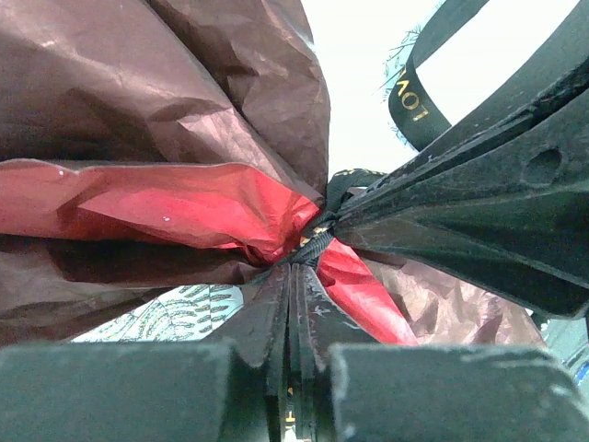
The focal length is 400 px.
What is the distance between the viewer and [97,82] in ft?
0.303

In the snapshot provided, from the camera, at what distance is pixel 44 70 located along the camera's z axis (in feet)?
0.290

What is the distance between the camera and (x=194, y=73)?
10.8 centimetres

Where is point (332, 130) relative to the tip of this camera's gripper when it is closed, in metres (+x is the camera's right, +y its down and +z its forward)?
(0.021, -0.071, 0.074)

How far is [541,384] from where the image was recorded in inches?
1.19

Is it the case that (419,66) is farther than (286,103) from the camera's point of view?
Yes

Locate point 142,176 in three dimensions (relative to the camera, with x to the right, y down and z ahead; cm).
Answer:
(-3.8, -1.1, 9.8)

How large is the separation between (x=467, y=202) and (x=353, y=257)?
0.195ft

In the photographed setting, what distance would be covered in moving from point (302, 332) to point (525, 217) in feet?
0.222

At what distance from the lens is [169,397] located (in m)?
0.030

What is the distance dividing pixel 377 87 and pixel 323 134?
10.5 cm

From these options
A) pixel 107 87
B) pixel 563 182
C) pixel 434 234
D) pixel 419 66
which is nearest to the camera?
pixel 563 182

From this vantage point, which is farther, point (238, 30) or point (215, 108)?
point (238, 30)

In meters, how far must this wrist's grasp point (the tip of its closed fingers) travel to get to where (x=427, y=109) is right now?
0.138

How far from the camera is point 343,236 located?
138 millimetres

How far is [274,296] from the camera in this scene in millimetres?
106

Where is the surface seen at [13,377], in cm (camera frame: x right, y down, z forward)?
(-2.2, 1.2, 3.1)

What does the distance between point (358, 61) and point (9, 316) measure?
206 mm

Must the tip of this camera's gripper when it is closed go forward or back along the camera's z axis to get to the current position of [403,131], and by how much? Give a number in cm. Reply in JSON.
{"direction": "forward", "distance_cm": 9.1}

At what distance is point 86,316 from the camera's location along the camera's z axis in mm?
129

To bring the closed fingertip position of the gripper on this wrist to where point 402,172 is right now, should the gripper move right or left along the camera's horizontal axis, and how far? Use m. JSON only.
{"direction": "right", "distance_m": 0.033}

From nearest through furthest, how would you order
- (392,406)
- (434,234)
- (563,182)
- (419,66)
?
(392,406)
(563,182)
(434,234)
(419,66)

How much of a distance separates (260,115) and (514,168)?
91mm

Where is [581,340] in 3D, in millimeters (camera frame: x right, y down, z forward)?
(227, 94, 305)

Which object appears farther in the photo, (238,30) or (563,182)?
(238,30)

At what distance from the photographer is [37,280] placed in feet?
0.368
